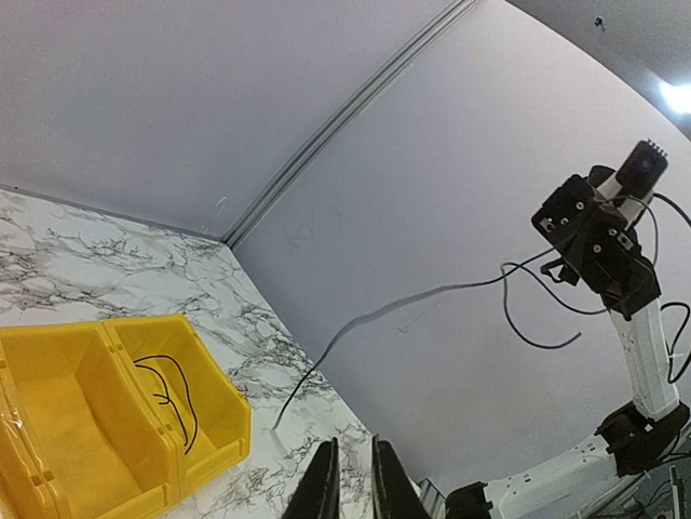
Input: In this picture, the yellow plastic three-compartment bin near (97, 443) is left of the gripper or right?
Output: left
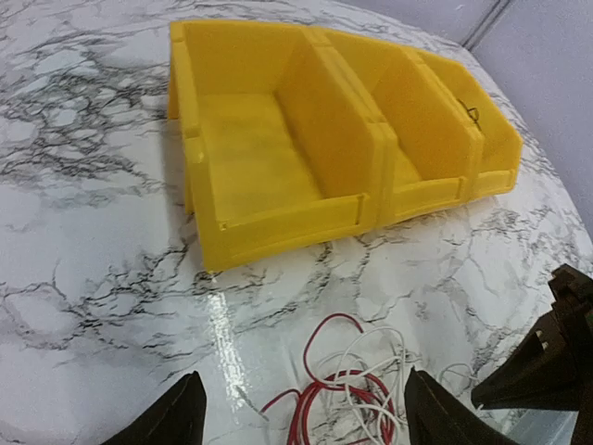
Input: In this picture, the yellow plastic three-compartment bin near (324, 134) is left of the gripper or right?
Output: right
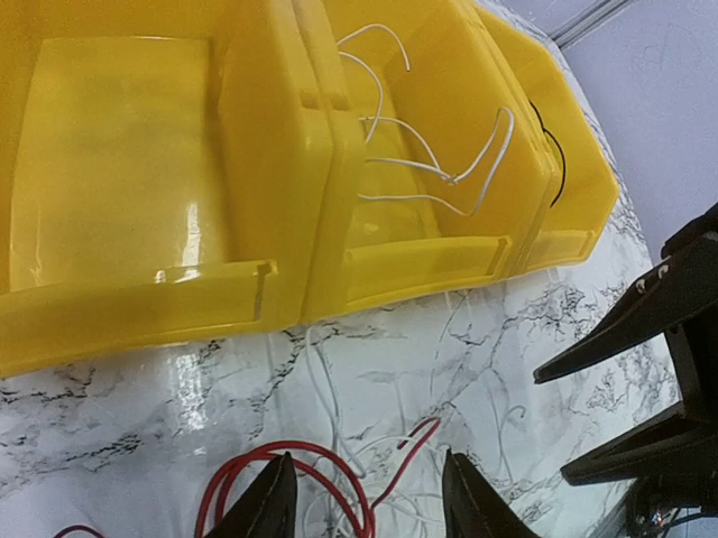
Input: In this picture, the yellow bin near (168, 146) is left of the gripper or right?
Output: left
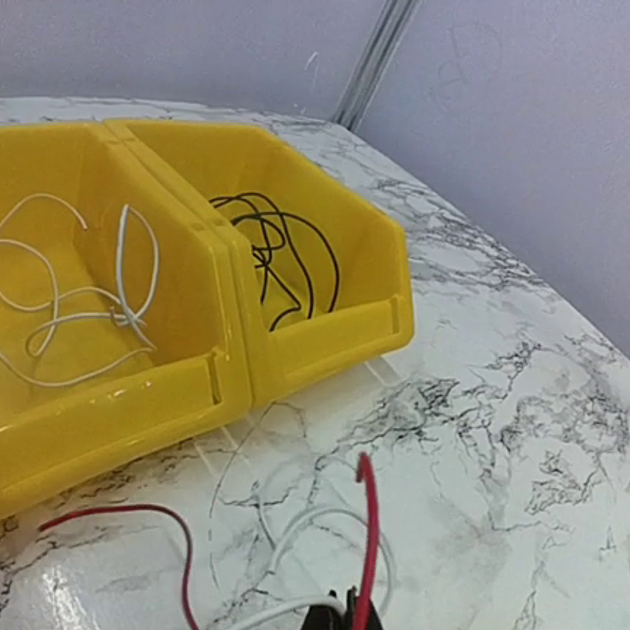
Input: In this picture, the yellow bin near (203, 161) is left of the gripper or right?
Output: left
